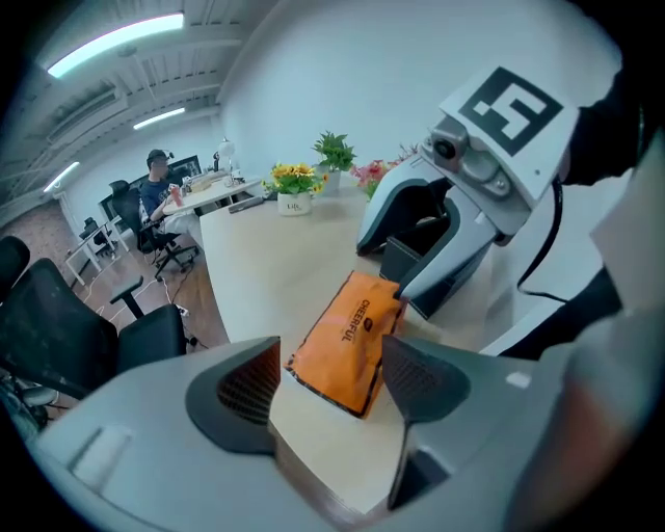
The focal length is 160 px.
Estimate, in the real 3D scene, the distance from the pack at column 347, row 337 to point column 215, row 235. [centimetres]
56.1
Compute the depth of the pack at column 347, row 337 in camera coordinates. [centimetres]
13.5
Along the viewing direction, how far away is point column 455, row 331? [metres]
0.209
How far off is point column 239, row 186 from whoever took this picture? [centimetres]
105.7
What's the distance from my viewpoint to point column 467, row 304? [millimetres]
244
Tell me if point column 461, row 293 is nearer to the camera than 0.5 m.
yes
